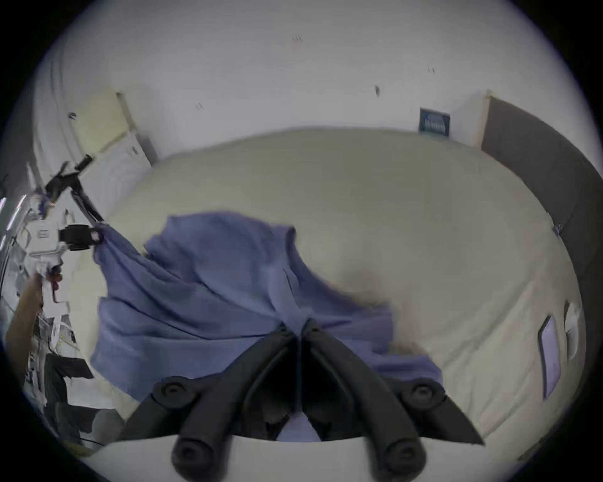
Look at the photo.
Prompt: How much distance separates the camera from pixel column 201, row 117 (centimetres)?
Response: 79.4

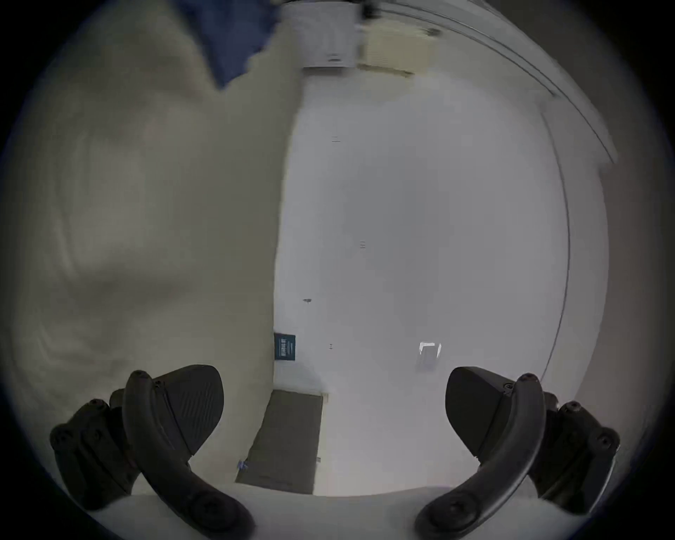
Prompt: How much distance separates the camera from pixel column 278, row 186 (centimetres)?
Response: 95.1

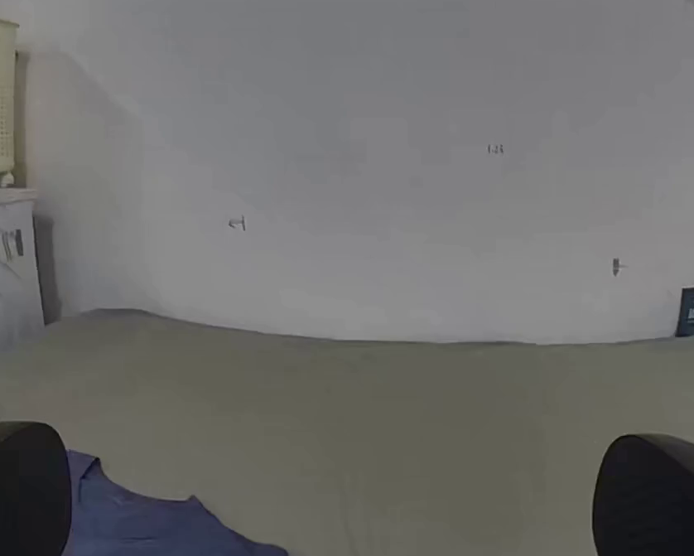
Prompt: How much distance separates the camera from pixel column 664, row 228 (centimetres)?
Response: 103.8

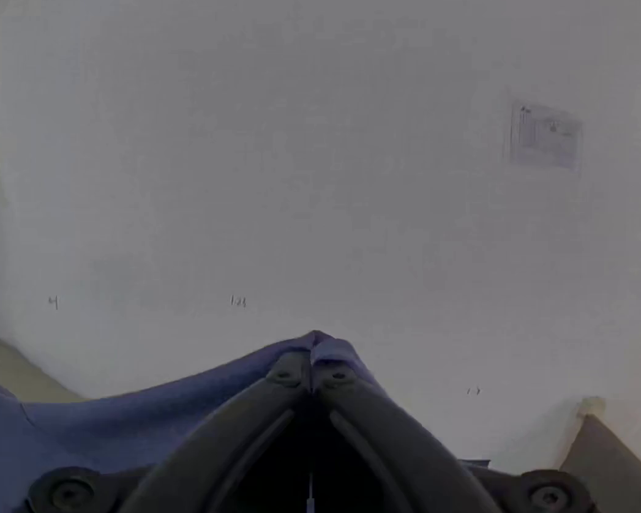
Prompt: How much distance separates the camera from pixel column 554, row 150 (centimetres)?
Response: 68.4

